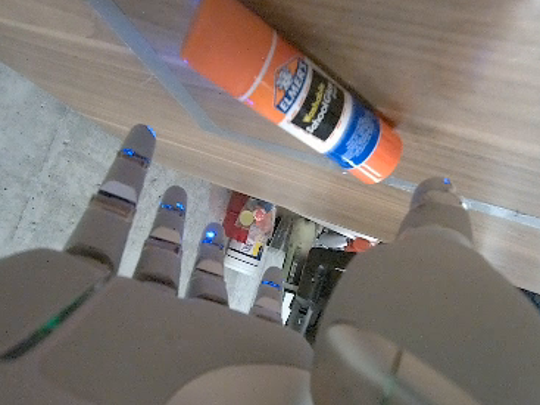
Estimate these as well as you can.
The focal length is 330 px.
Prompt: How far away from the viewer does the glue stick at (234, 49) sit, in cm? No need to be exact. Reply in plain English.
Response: The range from the camera to the glue stick at (234, 49) is 12 cm.

